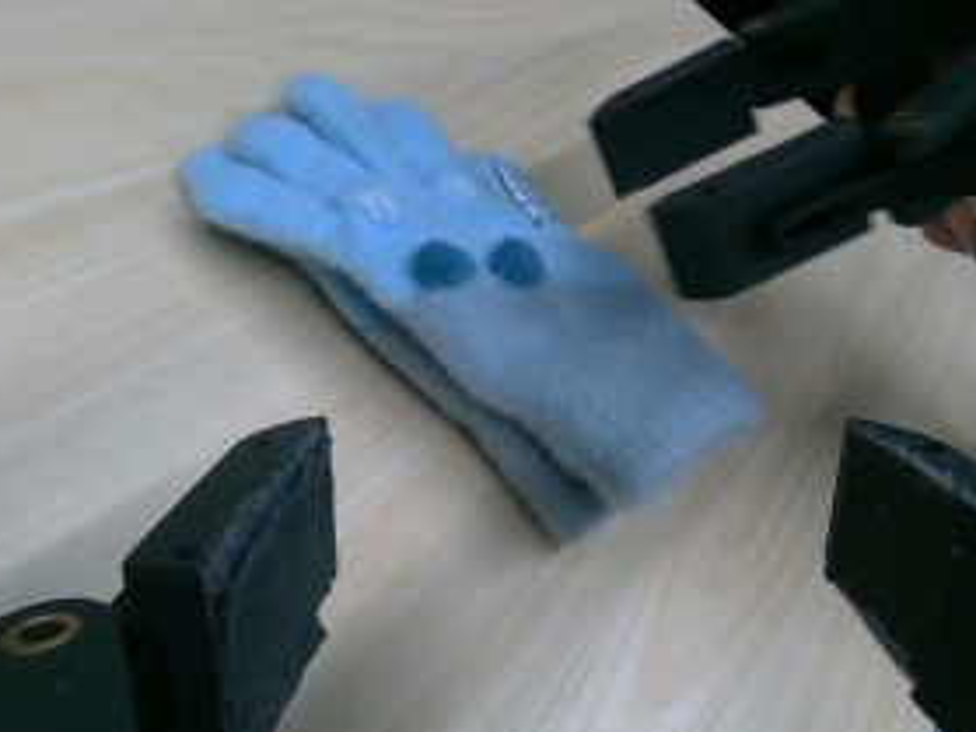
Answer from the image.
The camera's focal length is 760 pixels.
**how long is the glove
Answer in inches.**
The physical length of the glove comes to roughly 4.8 inches.

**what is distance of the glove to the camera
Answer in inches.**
The distance between the lens and the glove is 6.1 inches.

